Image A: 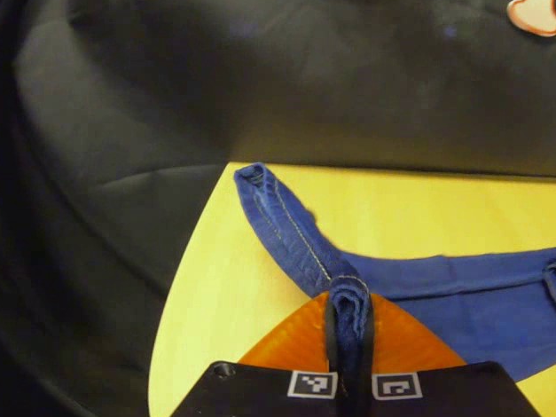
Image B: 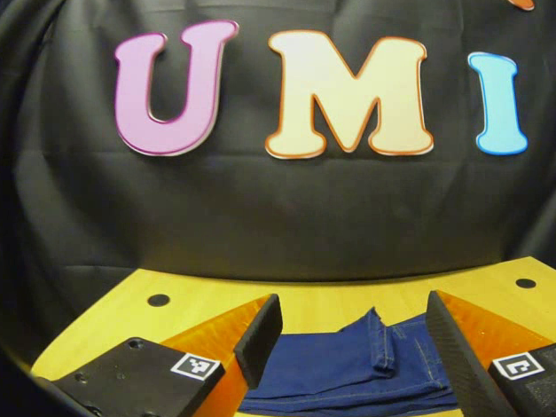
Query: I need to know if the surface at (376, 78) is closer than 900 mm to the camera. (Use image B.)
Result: Yes
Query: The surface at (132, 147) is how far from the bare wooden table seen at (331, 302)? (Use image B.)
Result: Somewhere around 563 mm.
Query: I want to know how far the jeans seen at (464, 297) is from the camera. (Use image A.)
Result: The depth is 263 mm.
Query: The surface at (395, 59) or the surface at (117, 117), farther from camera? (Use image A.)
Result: Looks like the surface at (117, 117).
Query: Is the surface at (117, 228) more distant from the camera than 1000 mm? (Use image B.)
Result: No
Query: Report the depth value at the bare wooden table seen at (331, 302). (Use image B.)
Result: Approximately 569 mm.
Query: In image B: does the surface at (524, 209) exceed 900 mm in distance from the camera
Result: No
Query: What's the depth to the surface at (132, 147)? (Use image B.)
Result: Close to 557 mm.
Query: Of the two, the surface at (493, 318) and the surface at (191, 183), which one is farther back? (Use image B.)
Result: The surface at (191, 183) lies farther out.
